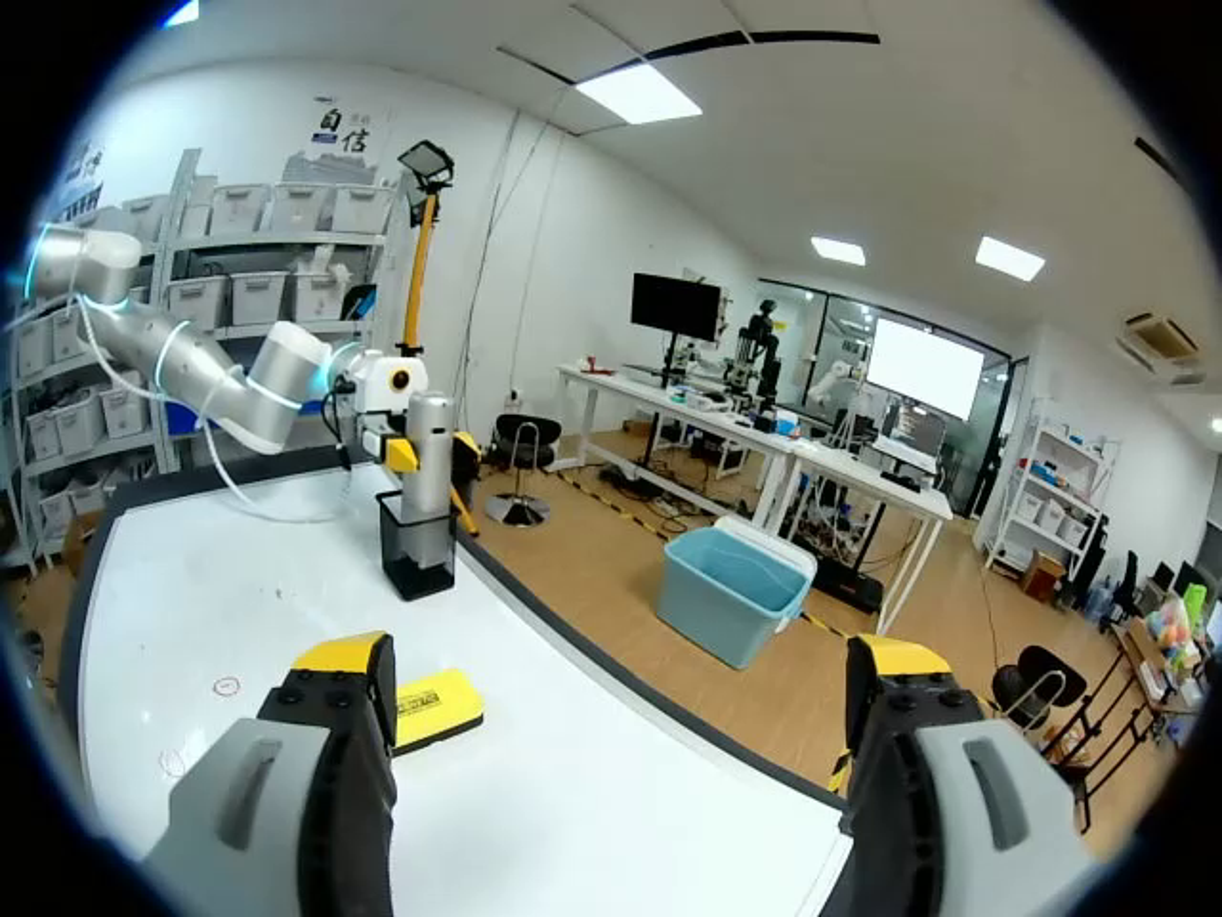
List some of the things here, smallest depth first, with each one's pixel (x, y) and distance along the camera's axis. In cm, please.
black mesh pen holder: [417, 556], 36.9 cm
white storage bin: [358, 209], 126.0 cm
white desk: [930, 507], 129.0 cm
white storage bin: [317, 295], 130.7 cm
blue plastic bin: [722, 593], 132.4 cm
white projection screen: [944, 375], 145.3 cm
black chair: [522, 442], 188.3 cm
black monitor: [686, 308], 233.6 cm

